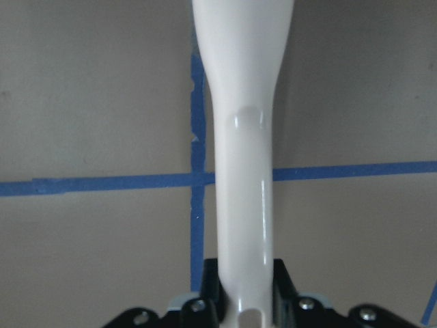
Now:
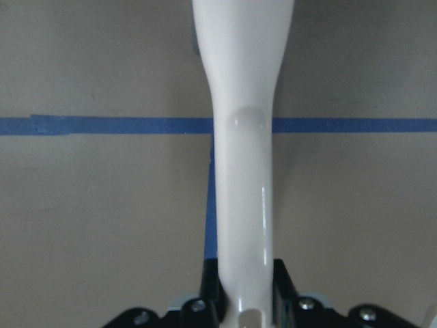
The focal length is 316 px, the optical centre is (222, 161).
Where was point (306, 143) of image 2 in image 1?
[279, 190]
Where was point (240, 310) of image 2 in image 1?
moved
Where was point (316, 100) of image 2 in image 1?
[285, 153]
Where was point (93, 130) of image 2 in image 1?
[86, 188]
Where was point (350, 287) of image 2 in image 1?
hidden
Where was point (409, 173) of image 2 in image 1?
[379, 211]
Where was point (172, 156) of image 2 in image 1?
[157, 206]
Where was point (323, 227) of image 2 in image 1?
[301, 262]
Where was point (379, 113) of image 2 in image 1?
[345, 161]
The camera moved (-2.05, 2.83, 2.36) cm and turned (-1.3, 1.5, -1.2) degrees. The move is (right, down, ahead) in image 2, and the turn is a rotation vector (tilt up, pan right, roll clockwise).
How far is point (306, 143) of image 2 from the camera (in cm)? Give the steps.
Same point in image 1: (279, 190)
Lens distortion: small
With the camera's turn undone = (279, 190) rotated by (1.3, -1.5, 1.2) degrees = (270, 184)
Disparity in y = 184 - 143 = 41 px
Pixels from centre = 184 - 161 = 23 px
Depth = (focal length × move down - pixels from centre × move ahead) / disparity = (316 × 2.83 - 23 × 2.36) / 41 = (894.28 - 54.28) / 41 = 840 / 41 = 20.5 cm
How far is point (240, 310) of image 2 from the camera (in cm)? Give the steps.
Same point in image 1: it moved, so can't triangulate
Depth by eye ≈ 13.0 cm
